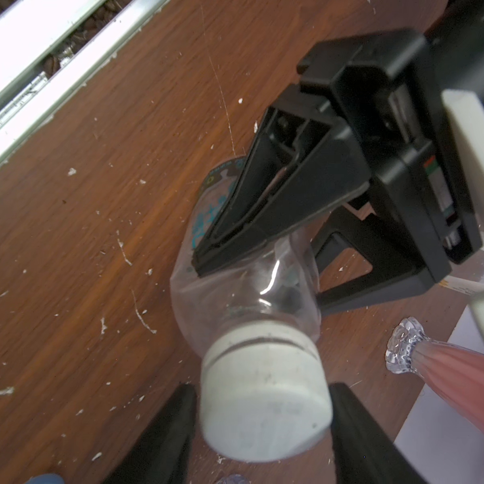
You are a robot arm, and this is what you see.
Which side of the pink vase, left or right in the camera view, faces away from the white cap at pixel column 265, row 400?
right
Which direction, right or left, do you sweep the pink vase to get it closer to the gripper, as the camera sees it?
left
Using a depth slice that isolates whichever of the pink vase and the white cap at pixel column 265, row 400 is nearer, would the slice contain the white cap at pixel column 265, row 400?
yes
